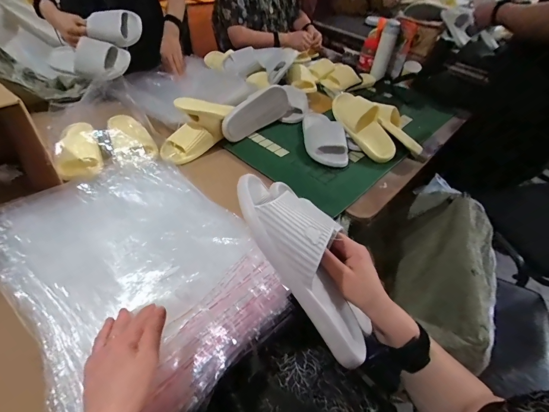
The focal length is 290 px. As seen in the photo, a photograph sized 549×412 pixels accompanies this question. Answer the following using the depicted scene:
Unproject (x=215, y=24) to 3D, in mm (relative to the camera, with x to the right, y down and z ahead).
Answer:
(-328, -1015, 1611)

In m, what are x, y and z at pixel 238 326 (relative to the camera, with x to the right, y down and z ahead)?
(-0.054, 0.182, 0.436)

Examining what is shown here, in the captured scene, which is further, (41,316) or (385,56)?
(385,56)

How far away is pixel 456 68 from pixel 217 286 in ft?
4.83

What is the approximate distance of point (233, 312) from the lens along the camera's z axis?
0.45 meters

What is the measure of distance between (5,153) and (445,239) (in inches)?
44.05

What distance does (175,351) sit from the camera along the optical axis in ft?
1.31

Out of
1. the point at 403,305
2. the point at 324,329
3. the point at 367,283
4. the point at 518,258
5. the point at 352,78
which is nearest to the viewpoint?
the point at 324,329

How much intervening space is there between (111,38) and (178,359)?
0.99 metres

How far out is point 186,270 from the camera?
1.592 feet

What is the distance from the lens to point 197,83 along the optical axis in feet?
3.39

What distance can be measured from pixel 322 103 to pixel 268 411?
104.1cm

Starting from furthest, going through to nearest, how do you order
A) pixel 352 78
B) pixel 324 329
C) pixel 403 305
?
pixel 352 78 > pixel 403 305 > pixel 324 329

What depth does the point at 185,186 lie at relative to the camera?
2.065 ft

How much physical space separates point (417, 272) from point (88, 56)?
120.6 centimetres

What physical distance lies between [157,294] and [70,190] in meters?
0.29

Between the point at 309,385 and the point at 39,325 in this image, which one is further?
the point at 309,385

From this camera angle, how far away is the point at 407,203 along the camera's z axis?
39.39 inches

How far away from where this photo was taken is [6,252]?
0.44 metres

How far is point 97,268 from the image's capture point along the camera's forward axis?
0.48 metres

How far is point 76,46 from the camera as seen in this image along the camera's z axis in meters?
0.90

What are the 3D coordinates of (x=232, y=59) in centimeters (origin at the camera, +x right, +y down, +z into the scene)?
(-16.3, -56.5, 111.0)
